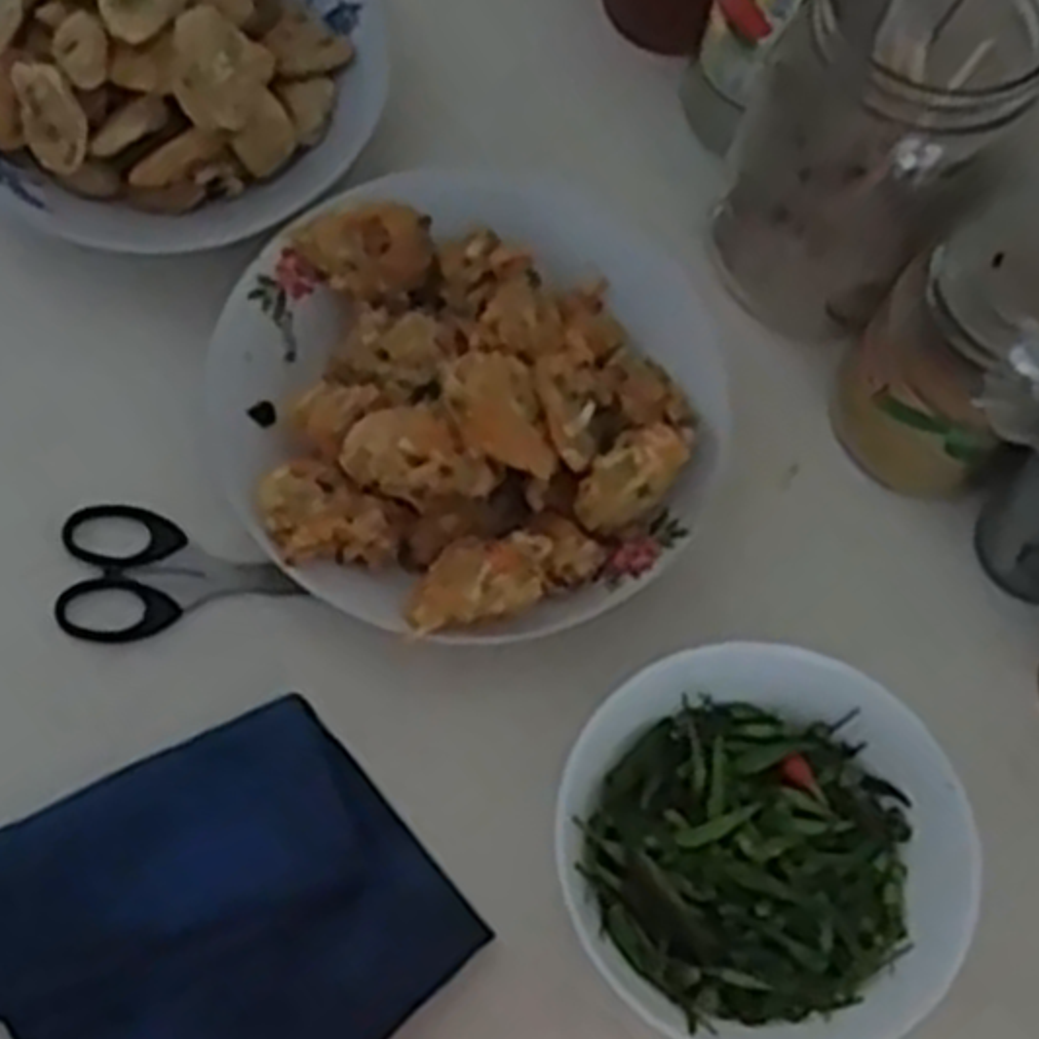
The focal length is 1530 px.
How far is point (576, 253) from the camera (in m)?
0.58
